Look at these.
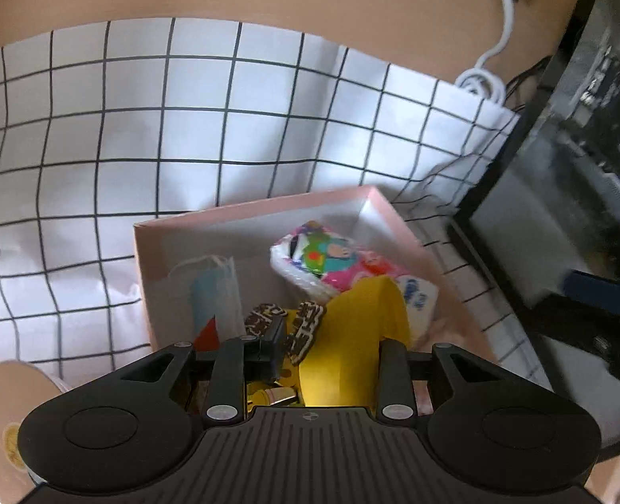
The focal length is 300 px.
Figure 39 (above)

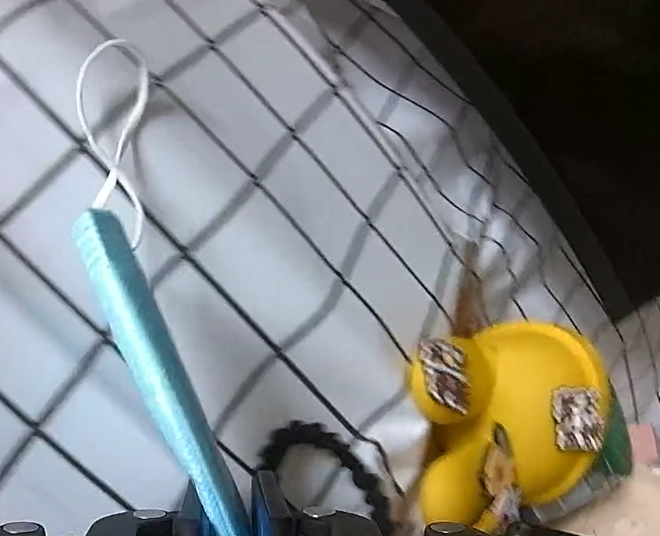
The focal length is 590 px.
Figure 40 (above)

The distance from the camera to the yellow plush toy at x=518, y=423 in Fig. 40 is 237 mm.
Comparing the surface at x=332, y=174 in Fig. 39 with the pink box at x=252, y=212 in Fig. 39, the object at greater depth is the surface at x=332, y=174 in Fig. 39.
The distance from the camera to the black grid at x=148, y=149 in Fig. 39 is 182 mm.
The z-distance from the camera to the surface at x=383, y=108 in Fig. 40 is 380 mm.
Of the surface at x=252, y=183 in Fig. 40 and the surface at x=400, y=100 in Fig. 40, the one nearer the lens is the surface at x=252, y=183 in Fig. 40.
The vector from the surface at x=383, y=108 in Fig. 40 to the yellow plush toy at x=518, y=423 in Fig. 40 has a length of 226 mm.
